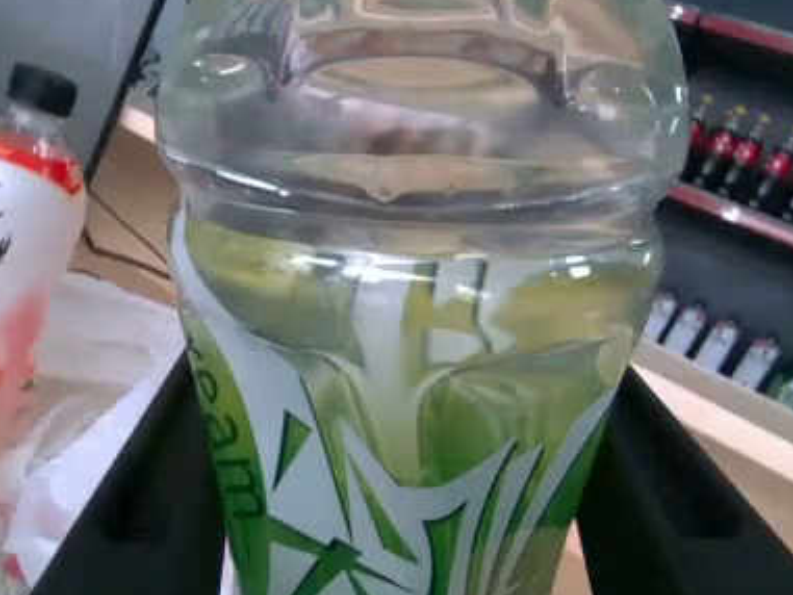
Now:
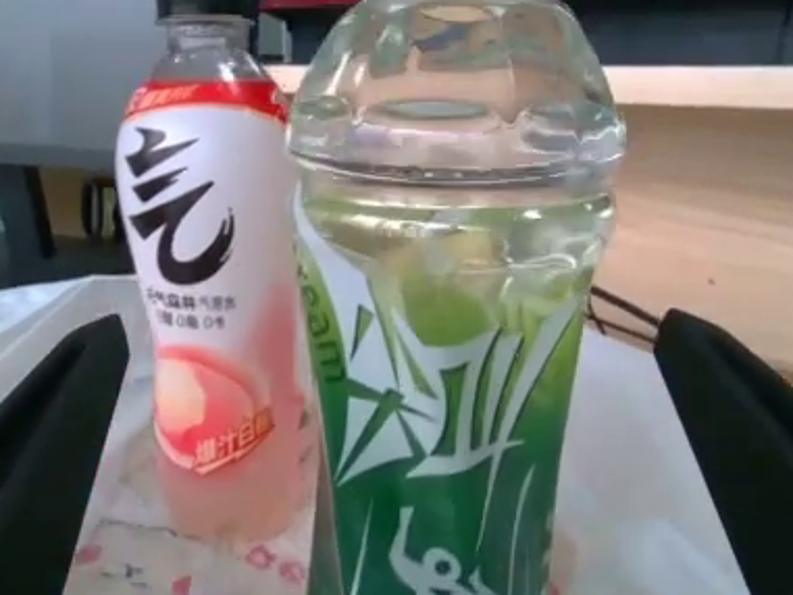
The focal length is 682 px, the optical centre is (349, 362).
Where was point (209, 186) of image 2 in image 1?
[0, 214]
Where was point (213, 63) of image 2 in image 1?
[32, 141]
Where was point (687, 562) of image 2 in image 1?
hidden
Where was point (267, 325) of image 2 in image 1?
[16, 314]
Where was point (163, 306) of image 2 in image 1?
out of view
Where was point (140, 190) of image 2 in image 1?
out of view
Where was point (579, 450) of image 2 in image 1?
hidden
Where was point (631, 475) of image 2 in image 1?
hidden
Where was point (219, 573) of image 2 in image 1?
out of view
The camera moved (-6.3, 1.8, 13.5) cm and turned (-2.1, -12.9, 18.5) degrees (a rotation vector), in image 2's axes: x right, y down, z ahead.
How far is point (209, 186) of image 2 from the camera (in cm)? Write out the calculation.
In image 1: (0, 214)
Lens distortion: small
With the camera's turn undone = (0, 214) rotated by (2.1, 12.9, -18.5) degrees = (144, 288)
Shift in y = 288 - 186 = 102 px
Pixels from centre = 288 - 362 = -74 px
Depth = (focal length * move down - pixels from centre * move ahead) / shift = (682 * 1.8 - (-74) * 13.5) / 102 = (1227.6 - (-999)) / 102 = 2226.6 / 102 = 21.8 cm
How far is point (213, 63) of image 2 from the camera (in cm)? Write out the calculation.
In image 1: (32, 141)
Lens distortion: small
With the camera's turn undone = (32, 141) rotated by (2.1, 12.9, -18.5) degrees = (147, 214)
Shift in y = 214 - 63 = 151 px
Pixels from centre = 214 - 362 = -148 px
Depth = (focal length * move down - pixels from centre * move ahead) / shift = (682 * 1.8 - (-148) * 13.5) / 151 = (1227.6 - (-1998)) / 151 = 3225.6 / 151 = 21.4 cm
